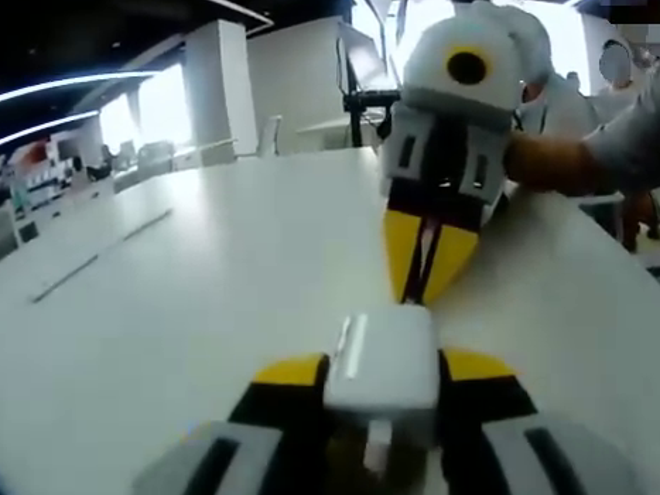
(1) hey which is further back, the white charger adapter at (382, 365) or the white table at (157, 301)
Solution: It would be the white table.
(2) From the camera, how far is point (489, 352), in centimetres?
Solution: Roughly 11.9 centimetres.
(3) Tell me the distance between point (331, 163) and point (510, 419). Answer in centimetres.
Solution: Straight line: 60.6 centimetres.
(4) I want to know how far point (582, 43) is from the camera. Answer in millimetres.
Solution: 2614 millimetres from the camera.
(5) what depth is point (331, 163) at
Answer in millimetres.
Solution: Maybe 620 millimetres.
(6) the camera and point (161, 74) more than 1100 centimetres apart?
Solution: No.
